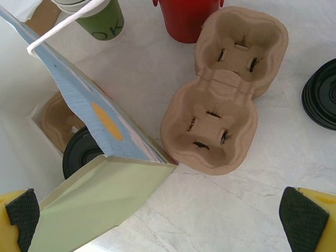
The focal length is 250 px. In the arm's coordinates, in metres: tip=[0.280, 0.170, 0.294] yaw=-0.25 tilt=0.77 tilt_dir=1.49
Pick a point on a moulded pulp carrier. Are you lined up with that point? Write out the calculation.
Moulded pulp carrier: at (220, 102)
Spot straight below the gripper: (189, 188)
Gap right in the picture ≈ 0.047 m
Gap up in the picture ≈ 0.104 m
Picture right, in the arm's axes = (cos(yaw), sin(yaw)) = (cos(-0.25), sin(-0.25)) = (0.969, -0.247)
Picture up, in the arm's axes = (-sin(yaw), cos(yaw)) = (0.247, 0.969)
Move = gap right · picture right + gap up · picture up = 0.047 · (0.969, -0.247) + 0.104 · (0.247, 0.969) = (0.071, 0.089) m
Goal = tip + move = (0.280, 0.170) + (0.071, 0.089) = (0.351, 0.259) m
Distance to move = √(0.071² + 0.089²) = 0.114 m
Lined up (within 0.02 m)? 0.114 ≥ 0.02, so no
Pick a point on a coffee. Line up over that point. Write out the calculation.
Coffee: at (80, 149)
Spot straight below the gripper: (189, 188)
Gap right in the picture ≈ -0.112 m
Gap up in the picture ≈ 0.044 m
Picture right, in the arm's axes = (cos(yaw), sin(yaw)) = (cos(-0.25), sin(-0.25)) = (0.969, -0.247)
Picture up, in the arm's axes = (-sin(yaw), cos(yaw)) = (0.247, 0.969)
Move = gap right · picture right + gap up · picture up = -0.112 · (0.969, -0.247) + 0.044 · (0.247, 0.969) = (-0.098, 0.070) m
Goal = tip + move = (0.280, 0.170) + (-0.098, 0.070) = (0.182, 0.240) m
Distance to move = √((-0.098)² + 0.070²) = 0.120 m
Already lined up (within 0.02 m)? 0.120 ≥ 0.02, so no
